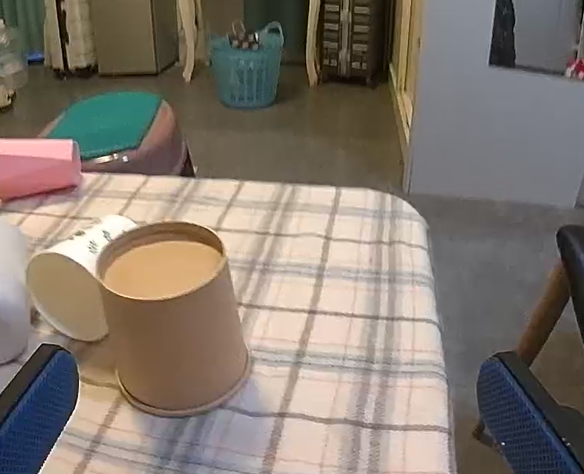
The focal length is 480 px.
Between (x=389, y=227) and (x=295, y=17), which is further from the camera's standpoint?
(x=295, y=17)

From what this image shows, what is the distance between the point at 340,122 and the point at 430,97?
0.73 meters

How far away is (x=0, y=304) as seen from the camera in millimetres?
267

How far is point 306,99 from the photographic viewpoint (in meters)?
2.29

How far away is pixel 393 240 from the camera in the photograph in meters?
0.42

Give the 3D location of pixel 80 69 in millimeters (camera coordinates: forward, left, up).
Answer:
(2701, 1336, 1044)

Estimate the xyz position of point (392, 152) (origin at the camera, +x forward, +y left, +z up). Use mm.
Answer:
(1802, -384, 321)

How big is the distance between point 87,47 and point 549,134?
256.8 centimetres

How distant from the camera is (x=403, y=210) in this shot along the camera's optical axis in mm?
461

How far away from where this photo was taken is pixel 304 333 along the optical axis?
0.33 meters

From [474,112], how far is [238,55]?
1.11 m

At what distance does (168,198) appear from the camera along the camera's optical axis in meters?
0.48

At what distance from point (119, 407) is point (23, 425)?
0.21 m

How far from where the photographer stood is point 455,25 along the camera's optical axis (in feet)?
3.94

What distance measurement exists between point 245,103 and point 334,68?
1.996 feet

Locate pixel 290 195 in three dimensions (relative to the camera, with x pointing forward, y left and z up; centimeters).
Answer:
(48.3, 0.2, 4.1)

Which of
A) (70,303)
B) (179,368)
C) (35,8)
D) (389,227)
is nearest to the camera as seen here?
(179,368)

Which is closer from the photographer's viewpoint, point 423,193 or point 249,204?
point 249,204

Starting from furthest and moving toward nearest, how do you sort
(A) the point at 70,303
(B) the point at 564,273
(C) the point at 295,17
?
1. (C) the point at 295,17
2. (B) the point at 564,273
3. (A) the point at 70,303

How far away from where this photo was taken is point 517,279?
118.2cm

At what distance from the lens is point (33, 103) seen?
236.7 centimetres

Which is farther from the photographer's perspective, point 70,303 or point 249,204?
point 249,204

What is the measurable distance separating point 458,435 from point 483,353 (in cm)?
22.6
